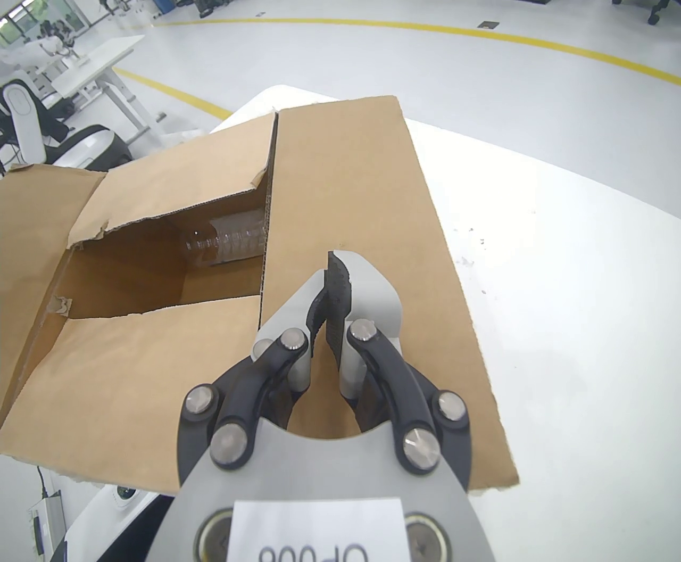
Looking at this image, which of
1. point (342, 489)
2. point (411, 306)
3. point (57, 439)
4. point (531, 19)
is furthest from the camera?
point (531, 19)

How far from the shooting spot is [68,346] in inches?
8.36

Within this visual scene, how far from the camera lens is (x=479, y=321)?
0.851ft

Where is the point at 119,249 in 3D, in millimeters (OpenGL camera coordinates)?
(-250, 27, -298)

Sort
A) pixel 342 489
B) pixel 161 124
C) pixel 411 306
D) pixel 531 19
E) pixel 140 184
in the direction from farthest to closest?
1. pixel 161 124
2. pixel 531 19
3. pixel 140 184
4. pixel 411 306
5. pixel 342 489

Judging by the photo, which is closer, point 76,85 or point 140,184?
point 140,184

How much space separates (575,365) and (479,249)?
14.6 cm

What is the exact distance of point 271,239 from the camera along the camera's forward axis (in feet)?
0.562

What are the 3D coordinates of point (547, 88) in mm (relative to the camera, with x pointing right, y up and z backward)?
(1150, 968, -1208)

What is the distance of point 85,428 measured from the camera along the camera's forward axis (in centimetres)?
15.5

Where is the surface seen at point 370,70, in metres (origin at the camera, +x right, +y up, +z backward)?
(0.277, 1.375, -1.672)

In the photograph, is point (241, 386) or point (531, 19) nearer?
point (241, 386)

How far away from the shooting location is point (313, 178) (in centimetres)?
18.9

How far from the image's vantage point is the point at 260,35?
2.499 m

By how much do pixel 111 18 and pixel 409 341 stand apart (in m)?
7.017

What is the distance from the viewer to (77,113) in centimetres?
273.4

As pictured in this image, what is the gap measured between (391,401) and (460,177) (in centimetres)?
36.4

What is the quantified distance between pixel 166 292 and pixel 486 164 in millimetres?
479

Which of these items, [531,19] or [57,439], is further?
[531,19]

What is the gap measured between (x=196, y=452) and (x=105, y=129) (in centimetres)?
237.7

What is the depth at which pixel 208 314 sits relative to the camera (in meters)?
0.192

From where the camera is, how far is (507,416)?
0.714ft

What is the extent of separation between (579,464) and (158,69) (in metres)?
4.315
